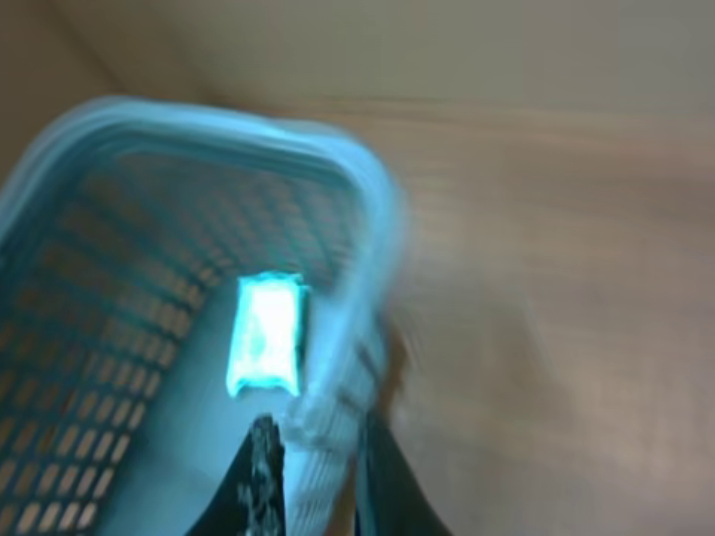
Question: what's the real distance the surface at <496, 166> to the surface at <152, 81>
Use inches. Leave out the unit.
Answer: 18.5

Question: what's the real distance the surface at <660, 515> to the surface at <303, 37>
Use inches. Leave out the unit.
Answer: 24.4

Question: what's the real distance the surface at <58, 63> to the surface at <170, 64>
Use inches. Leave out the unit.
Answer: 6.7

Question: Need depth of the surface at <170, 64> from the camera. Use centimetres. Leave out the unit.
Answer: 66.7

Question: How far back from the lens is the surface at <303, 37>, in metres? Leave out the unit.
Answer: 0.599

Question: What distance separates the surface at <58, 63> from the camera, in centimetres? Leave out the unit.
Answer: 52.4

